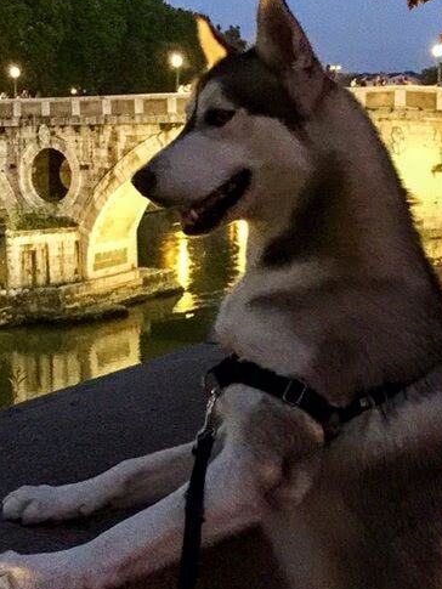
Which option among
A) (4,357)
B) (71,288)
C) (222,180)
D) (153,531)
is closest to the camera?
(153,531)

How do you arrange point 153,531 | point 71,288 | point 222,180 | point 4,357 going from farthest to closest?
point 71,288
point 4,357
point 222,180
point 153,531

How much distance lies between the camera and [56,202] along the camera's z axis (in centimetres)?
4025

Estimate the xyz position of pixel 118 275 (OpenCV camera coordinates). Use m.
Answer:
(-3.20, -0.61, 33.90)

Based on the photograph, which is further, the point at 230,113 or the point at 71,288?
the point at 71,288

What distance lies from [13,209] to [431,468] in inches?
1369

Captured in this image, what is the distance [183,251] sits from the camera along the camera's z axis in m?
42.8

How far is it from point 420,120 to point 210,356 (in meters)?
24.9

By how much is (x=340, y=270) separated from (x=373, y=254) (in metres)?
0.07

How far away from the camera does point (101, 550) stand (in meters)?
1.56

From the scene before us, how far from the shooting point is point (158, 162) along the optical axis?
6.28 feet

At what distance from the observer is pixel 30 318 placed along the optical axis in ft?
98.4

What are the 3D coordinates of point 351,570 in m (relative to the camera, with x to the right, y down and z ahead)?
(0.21, 0.44, 1.74)

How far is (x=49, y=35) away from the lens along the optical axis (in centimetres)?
5079

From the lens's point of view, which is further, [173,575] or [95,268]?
[95,268]

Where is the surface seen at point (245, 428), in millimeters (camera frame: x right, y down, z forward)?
(38, 203, 1665)

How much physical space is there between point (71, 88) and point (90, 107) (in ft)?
68.5

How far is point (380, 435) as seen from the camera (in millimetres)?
1742

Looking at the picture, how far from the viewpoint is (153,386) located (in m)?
2.84

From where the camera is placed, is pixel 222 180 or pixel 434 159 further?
pixel 434 159

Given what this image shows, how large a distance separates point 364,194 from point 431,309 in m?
0.23

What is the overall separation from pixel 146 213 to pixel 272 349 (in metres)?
45.5

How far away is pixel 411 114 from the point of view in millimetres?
27097
